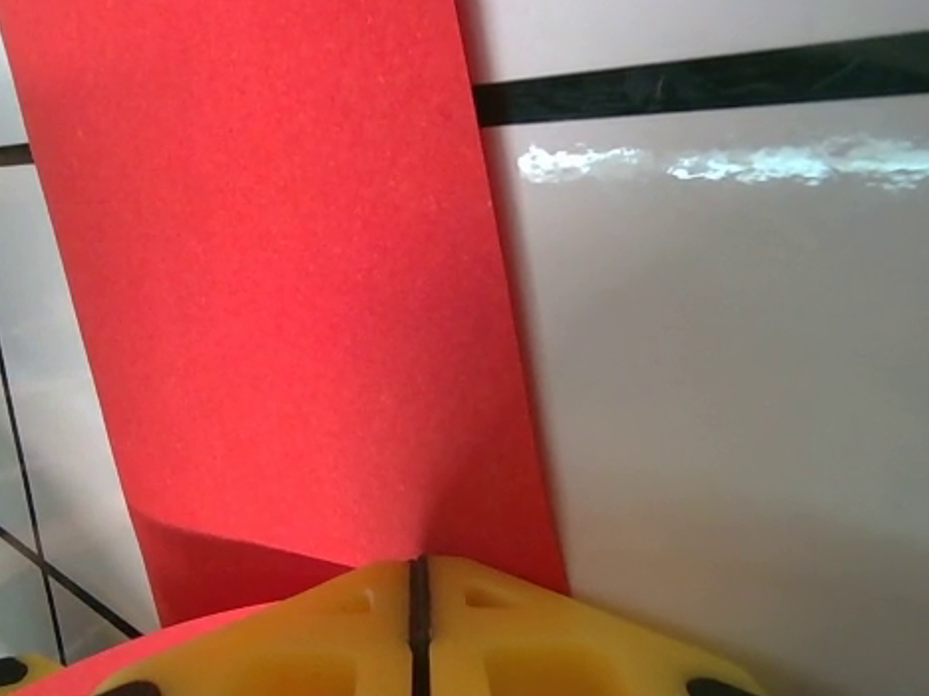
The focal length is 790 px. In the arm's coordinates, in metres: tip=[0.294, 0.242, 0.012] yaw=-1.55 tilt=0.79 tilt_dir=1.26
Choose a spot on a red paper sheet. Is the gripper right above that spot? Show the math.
Red paper sheet: pixel (227, 12)
Where the gripper would land: (435, 592)
Gap right in the image: about -0.029 m
Gap up in the image: about 0.069 m
Image right, in the arm's axes = (cos(yaw), sin(yaw)) = (cos(-1.55), sin(-1.55)) = (0.021, -1.000)
Image up, in the arm's axes = (-sin(yaw), cos(yaw)) = (1.000, 0.021)
Move = gap right * image right + gap up * image up = -0.029 * (0.021, -1.000) + 0.069 * (1.000, 0.021) = (0.068, 0.030) m
New position = tip + move = (0.294, 0.242) + (0.068, 0.030) = (0.362, 0.272) m
Length of the move = sqrt(0.068^2 + 0.030^2) = 0.074 m
Lined up (within 0.02 m)? 0.074 >= 0.02, so no
